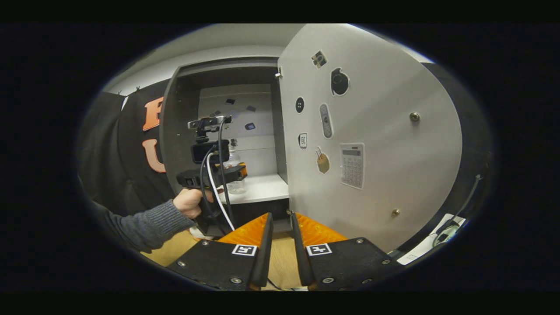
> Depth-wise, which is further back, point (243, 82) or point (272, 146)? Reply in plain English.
Between point (243, 82) and point (272, 146), the greater distance from the camera belongs to point (272, 146).
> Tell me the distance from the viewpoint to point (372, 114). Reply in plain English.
Measured from the camera, point (372, 114) is 110 millimetres away.
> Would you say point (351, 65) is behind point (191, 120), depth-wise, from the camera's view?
no
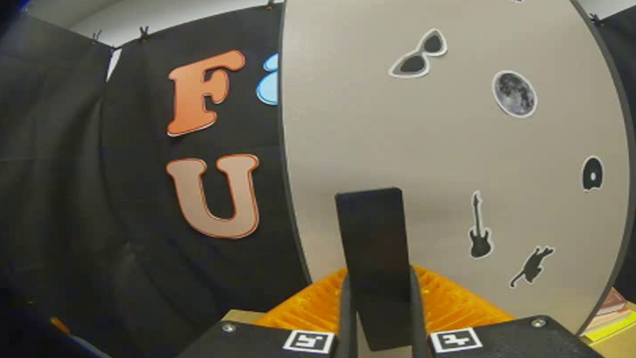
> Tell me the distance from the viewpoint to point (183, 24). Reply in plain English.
Measured from the camera, point (183, 24) is 852 millimetres away.
